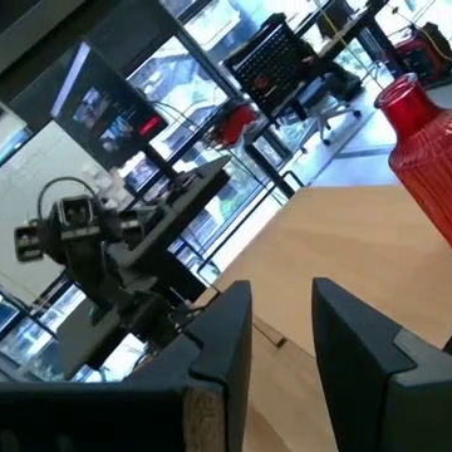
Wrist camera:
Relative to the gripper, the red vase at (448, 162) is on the right.
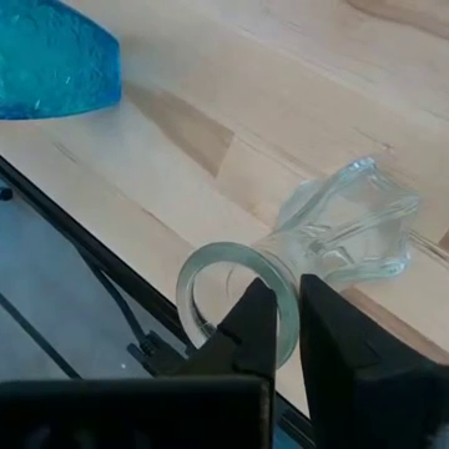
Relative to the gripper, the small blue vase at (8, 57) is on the left.
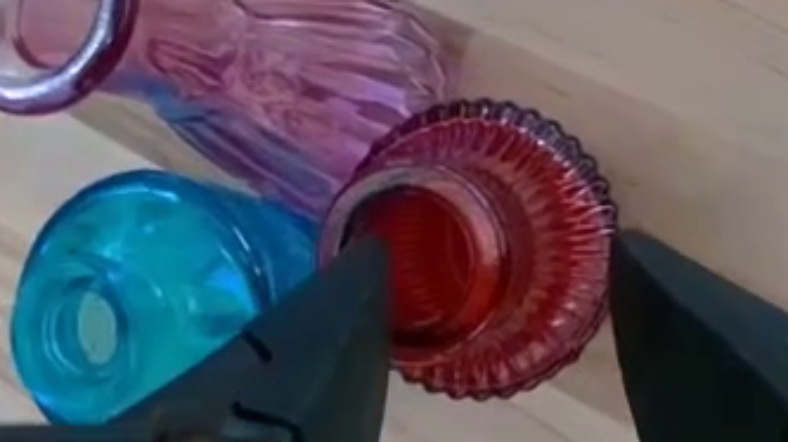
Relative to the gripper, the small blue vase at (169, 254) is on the left.
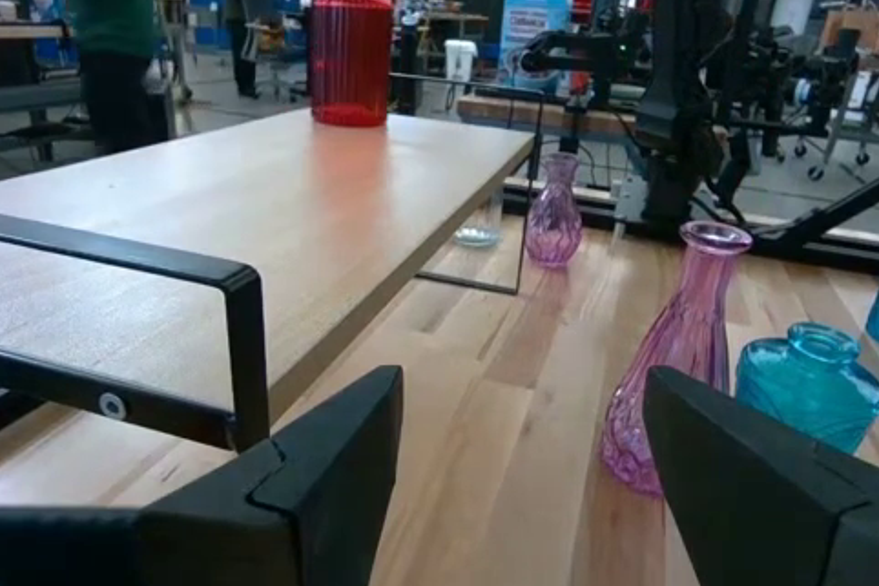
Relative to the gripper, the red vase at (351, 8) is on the left.
